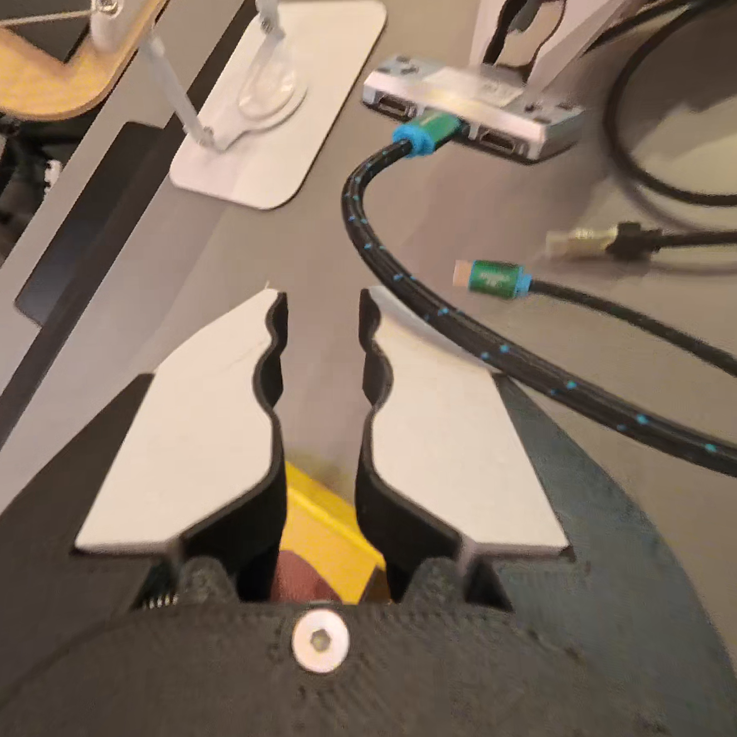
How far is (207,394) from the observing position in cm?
8.6

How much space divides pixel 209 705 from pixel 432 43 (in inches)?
17.69

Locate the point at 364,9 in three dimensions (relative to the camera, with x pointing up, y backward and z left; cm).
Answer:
(34.1, -39.5, 0.6)

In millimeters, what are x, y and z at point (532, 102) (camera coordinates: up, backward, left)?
(122, -201, -72)

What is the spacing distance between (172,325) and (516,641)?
38.7cm

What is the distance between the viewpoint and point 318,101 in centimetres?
38.4

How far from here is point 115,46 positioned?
0.236 metres

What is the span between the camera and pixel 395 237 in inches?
13.04

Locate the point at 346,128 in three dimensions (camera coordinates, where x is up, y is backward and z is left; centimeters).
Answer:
(21.0, -37.2, 2.2)

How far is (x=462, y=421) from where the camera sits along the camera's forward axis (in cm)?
8.5

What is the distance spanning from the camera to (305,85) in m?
0.388

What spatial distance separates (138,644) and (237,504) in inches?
0.84

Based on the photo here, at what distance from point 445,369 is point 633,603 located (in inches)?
1.89

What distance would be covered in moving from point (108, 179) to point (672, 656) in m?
0.583

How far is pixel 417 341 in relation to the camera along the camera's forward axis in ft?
0.341

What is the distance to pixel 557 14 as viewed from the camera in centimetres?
33.0

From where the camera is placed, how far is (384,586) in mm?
200
